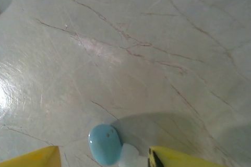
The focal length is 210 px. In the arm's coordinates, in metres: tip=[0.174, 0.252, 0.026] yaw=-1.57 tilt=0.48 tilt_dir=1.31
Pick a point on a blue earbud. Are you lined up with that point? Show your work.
Blue earbud: at (104, 145)
Going straight down, the gripper lands at: (113, 144)
Offset right in the image ≈ -0.004 m
Offset up in the image ≈ -0.001 m
Image right, in the arm's axes = (cos(yaw), sin(yaw)) = (cos(-1.57), sin(-1.57)) = (0.001, -1.000)
Image up, in the arm's axes = (-sin(yaw), cos(yaw)) = (1.000, 0.001)
Move = offset right × image right + offset up × image up = -0.004 × (0.001, -1.000) + (-0.001) × (1.000, 0.001) = (-0.001, 0.004) m
Target = tip + move = (0.174, 0.252) + (-0.001, 0.004) = (0.173, 0.256) m
Length of the move = √((-0.001)² + 0.004²) = 0.004 m
Lined up (within 0.02 m)? 0.004 < 0.02, so yes
